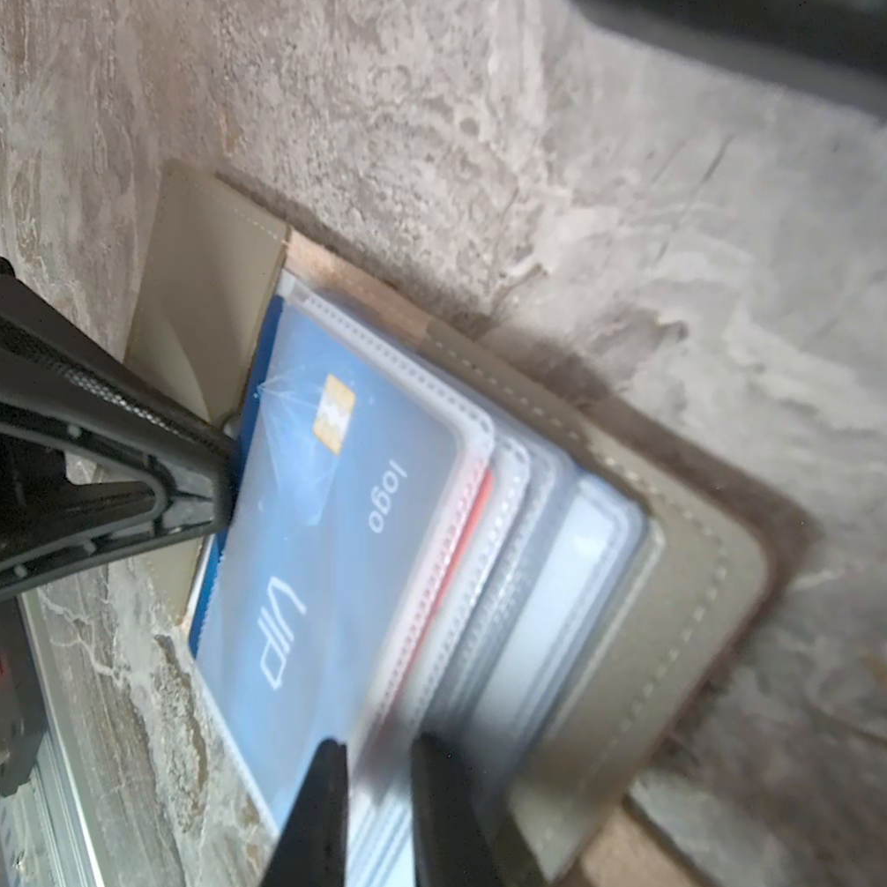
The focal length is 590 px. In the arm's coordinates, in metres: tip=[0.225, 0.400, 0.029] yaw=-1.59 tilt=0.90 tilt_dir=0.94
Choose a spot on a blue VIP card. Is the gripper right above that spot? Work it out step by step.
Blue VIP card: pixel (360, 454)
Spot straight below the gripper: (382, 766)
Offset right in the image ≈ -0.004 m
Offset up in the image ≈ 0.048 m
Image right, in the arm's axes = (cos(yaw), sin(yaw)) = (cos(-1.59), sin(-1.59)) = (-0.019, -1.000)
Image up, in the arm's axes = (-sin(yaw), cos(yaw)) = (1.000, -0.019)
Move = offset right × image right + offset up × image up = -0.004 × (-0.019, -1.000) + 0.048 × (1.000, -0.019) = (0.048, 0.003) m
Goal = tip + move = (0.225, 0.400) + (0.048, 0.003) = (0.273, 0.403) m
Length of the move = √(0.048² + 0.003²) = 0.048 m
Lined up (within 0.02 m)? 0.048 ≥ 0.02, so no
